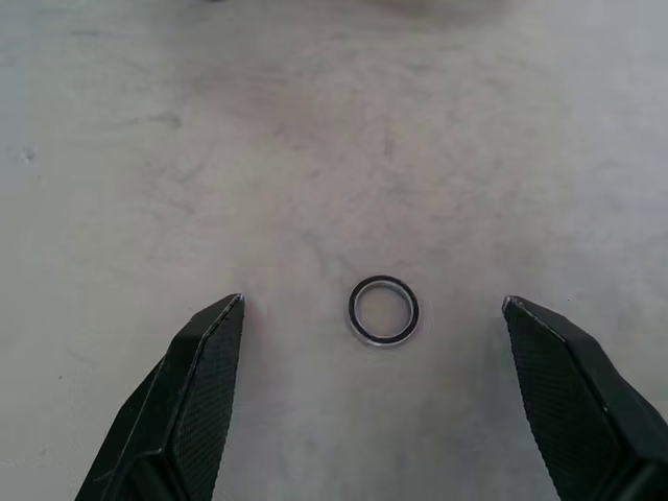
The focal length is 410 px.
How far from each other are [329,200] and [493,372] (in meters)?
0.066

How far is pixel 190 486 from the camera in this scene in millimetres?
68

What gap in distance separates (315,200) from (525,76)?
0.095 m

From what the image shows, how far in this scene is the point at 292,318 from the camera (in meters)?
0.110

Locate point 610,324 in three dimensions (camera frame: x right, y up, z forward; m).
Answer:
(0.077, -0.020, 0.111)

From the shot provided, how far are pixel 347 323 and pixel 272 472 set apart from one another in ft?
0.130

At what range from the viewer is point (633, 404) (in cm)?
6.6

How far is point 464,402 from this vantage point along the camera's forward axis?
9.9 centimetres

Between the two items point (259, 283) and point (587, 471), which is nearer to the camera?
point (587, 471)

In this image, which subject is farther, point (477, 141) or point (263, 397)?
point (477, 141)

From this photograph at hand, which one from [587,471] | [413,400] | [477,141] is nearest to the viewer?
[587,471]

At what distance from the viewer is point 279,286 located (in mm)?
115

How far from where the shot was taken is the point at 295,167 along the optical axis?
13.3 cm

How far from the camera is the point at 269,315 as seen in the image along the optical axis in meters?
0.111

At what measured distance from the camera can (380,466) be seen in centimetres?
9.4

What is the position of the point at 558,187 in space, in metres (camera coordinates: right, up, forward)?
(0.074, 0.020, 0.130)

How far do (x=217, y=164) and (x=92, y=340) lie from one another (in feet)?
0.209

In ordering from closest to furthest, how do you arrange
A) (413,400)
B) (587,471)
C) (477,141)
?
(587,471)
(413,400)
(477,141)

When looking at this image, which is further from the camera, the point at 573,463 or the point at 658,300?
the point at 658,300

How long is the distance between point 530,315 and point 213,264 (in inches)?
3.25

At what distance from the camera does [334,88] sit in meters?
0.149

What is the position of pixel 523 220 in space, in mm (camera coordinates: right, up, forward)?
(60, 9, 125)

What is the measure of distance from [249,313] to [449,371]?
2.12 inches
